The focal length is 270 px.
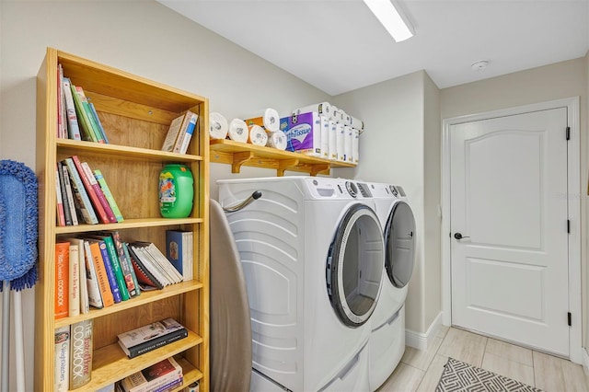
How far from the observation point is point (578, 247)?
2199 mm

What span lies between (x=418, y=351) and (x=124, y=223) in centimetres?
250

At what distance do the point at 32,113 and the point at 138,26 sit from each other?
0.72 m

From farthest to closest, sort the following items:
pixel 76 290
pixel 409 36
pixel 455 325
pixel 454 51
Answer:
pixel 455 325 → pixel 454 51 → pixel 409 36 → pixel 76 290

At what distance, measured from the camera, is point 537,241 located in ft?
7.79

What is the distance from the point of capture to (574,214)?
2.21m

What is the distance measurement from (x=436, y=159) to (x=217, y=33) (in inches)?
90.6

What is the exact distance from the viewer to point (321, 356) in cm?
126

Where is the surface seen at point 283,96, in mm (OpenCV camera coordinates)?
(-95, -898, 2430)

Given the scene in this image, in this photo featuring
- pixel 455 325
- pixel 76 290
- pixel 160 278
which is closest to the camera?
pixel 76 290

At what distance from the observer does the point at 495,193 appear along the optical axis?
8.39 ft

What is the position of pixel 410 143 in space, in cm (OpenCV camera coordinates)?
(106, -48, 246)

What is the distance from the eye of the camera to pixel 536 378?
200 cm

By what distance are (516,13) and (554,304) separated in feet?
7.57

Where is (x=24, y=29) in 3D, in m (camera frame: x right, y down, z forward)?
(-1.16, -0.71, 1.16)

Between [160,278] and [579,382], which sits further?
[579,382]

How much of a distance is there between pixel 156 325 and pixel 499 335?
9.69ft

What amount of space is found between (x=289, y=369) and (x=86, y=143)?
1326 mm

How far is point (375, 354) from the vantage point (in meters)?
1.70

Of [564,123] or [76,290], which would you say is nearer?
[76,290]

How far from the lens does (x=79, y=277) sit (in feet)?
3.55

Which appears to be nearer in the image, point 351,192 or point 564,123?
point 351,192

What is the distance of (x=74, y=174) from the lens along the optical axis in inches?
43.3
